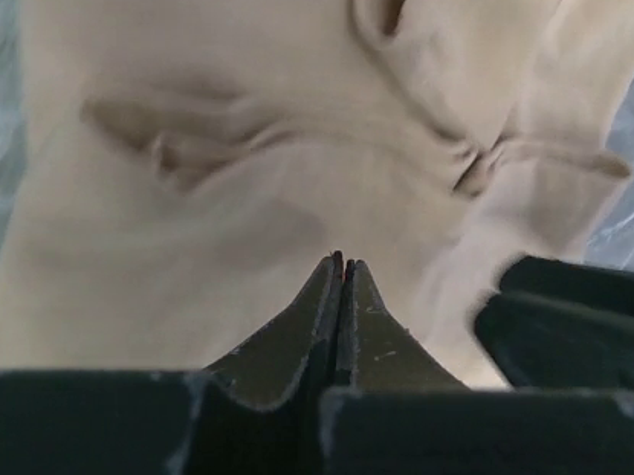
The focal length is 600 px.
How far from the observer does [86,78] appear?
0.133 metres

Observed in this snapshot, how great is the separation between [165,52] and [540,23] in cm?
11.0

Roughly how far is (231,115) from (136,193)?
0.029 meters

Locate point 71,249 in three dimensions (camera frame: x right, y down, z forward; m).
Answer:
(-0.058, 0.003, 0.148)

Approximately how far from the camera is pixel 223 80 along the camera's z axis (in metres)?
0.145

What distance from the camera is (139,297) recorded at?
163 mm

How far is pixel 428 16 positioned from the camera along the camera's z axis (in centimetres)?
15.4

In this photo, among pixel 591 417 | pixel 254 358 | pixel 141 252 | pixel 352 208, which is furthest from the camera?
pixel 352 208

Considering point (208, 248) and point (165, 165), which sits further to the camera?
point (208, 248)

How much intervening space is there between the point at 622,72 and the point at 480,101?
0.278 feet

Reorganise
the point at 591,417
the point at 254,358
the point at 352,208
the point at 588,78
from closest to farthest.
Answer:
the point at 591,417, the point at 254,358, the point at 352,208, the point at 588,78

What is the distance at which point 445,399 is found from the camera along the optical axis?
0.033 meters

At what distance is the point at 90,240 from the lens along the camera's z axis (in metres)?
0.149

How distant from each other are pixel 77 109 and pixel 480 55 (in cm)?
10.8

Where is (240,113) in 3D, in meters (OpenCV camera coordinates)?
(-0.019, -0.031, 0.150)

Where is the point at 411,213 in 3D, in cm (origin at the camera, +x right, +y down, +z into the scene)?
(3.1, -0.8, 19.1)

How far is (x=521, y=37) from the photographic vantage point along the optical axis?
0.172m

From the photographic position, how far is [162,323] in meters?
0.170

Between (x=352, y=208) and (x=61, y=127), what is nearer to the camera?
(x=61, y=127)

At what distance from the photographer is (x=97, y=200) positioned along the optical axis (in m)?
0.144

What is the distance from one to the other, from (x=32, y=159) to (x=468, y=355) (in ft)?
0.569

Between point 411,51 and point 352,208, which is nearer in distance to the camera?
point 411,51

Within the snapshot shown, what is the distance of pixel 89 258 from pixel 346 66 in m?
0.081
